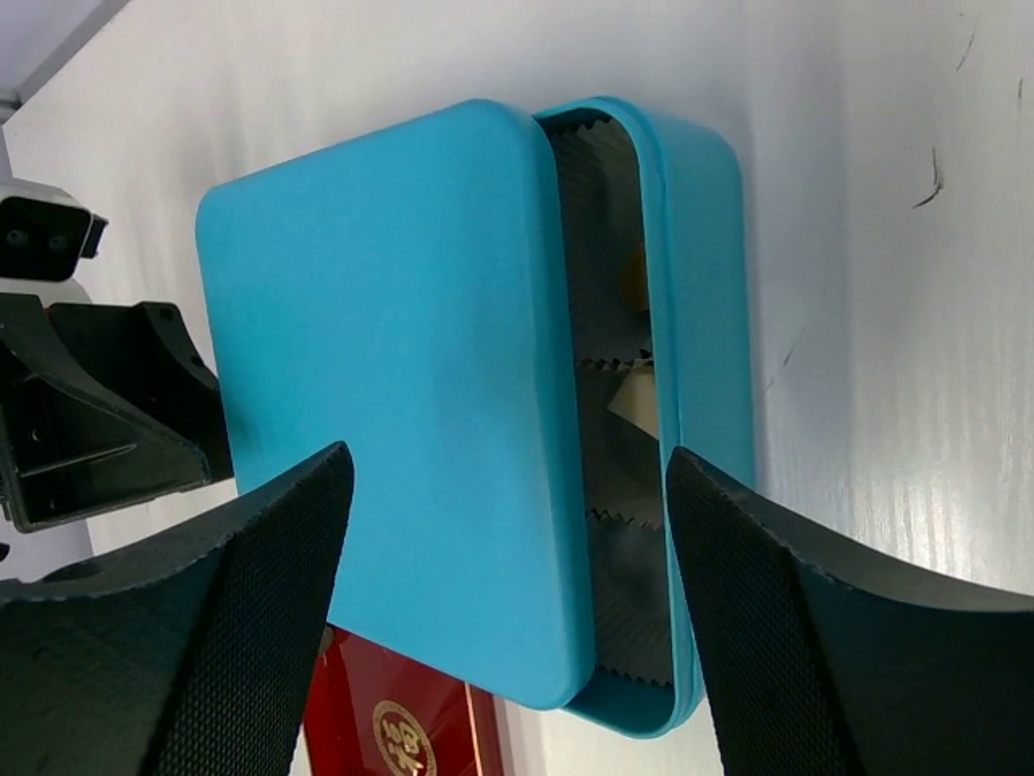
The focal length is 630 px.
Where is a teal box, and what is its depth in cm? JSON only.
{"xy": [428, 303], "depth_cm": 19.7}
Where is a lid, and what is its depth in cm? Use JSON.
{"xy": [385, 286], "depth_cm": 20.7}
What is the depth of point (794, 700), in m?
0.081
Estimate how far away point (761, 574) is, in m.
0.092
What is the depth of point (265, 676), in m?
0.098
